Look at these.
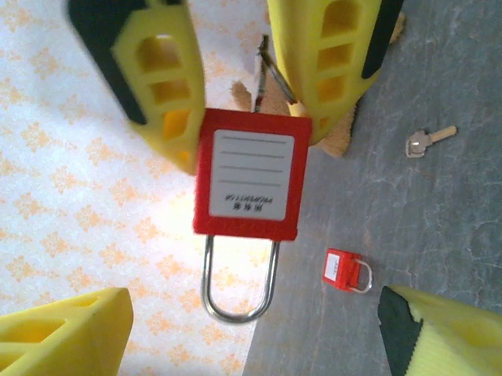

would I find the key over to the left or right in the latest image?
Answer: right
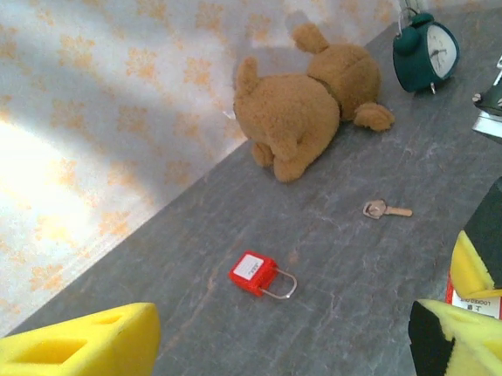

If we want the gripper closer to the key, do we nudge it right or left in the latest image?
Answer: right
